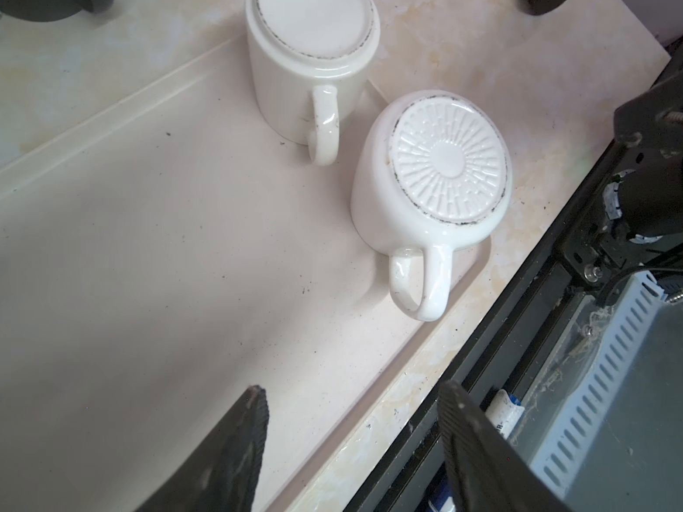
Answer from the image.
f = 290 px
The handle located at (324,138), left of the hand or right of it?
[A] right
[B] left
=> B
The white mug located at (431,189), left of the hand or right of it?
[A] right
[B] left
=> A
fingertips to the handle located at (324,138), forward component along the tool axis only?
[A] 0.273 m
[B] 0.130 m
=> B
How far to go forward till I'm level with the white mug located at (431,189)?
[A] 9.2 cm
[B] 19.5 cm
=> A
